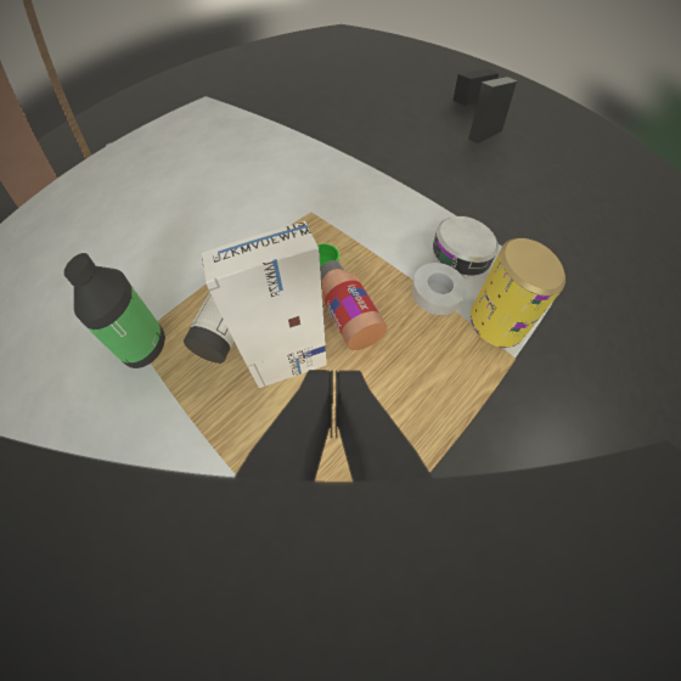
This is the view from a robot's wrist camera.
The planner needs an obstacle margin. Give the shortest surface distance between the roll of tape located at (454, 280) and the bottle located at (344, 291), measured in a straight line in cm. 5.8
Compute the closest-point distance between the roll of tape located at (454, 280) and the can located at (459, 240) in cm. 0.9
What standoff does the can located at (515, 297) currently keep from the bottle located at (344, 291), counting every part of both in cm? 10.5
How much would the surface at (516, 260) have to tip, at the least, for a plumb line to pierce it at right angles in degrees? 0
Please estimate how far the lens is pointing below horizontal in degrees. 60
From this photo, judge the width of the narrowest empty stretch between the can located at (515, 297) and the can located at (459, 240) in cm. 3.4
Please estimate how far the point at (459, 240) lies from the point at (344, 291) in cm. 17.3
